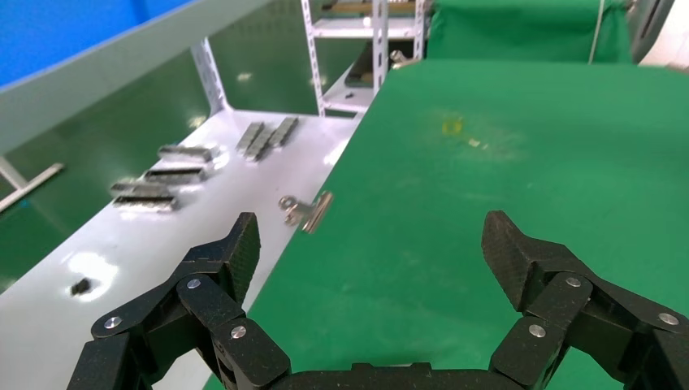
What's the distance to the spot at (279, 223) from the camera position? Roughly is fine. 63 centimetres
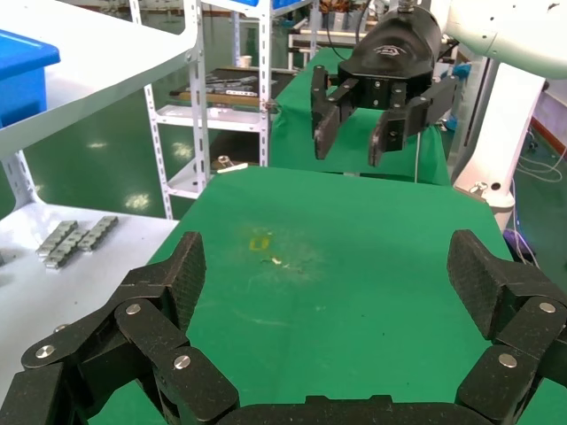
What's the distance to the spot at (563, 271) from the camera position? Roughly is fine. 198 centimetres
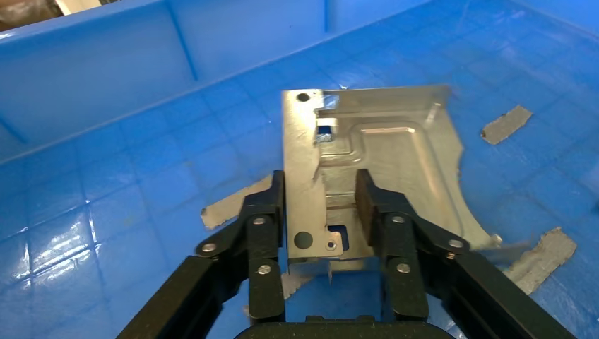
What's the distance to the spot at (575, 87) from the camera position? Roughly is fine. 31 centimetres
